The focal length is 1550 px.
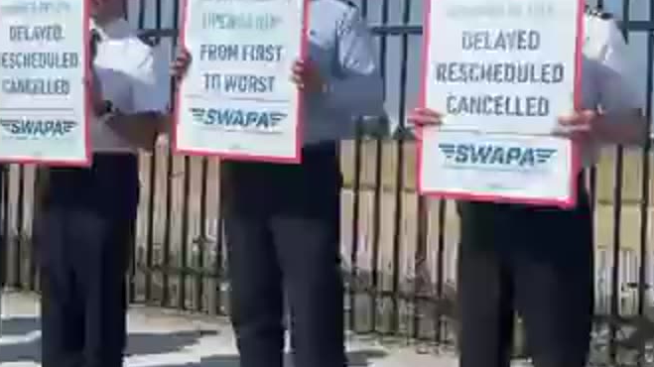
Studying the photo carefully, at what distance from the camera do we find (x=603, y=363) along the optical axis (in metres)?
8.15

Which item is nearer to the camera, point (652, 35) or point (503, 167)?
point (503, 167)

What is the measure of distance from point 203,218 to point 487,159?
4708mm

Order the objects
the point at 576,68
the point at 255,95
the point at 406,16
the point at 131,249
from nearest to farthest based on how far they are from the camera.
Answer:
1. the point at 576,68
2. the point at 255,95
3. the point at 131,249
4. the point at 406,16

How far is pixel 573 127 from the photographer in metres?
4.71

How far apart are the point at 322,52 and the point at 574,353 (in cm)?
144

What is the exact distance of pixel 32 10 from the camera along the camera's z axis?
6138 millimetres

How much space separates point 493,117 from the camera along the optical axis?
4932 millimetres

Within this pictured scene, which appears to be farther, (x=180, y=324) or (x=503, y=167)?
(x=180, y=324)

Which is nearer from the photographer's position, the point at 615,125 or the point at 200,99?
the point at 615,125

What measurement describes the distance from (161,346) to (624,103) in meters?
4.42

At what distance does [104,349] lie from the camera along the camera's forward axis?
6.07m

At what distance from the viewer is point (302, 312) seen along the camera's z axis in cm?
554

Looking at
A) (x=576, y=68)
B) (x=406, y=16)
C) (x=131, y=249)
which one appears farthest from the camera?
(x=406, y=16)

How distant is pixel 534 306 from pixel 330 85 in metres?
1.19

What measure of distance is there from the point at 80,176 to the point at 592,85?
2157 millimetres

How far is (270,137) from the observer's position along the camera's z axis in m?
5.50

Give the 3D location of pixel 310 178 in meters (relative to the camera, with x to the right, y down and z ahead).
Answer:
(-0.06, -0.02, 5.53)

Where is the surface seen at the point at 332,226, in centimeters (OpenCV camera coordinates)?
(2, 15, 556)

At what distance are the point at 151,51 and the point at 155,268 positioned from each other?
162 inches

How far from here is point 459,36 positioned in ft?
16.5

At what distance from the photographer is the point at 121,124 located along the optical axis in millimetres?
5968

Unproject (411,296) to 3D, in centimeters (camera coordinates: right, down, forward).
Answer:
(48, 64, 885)
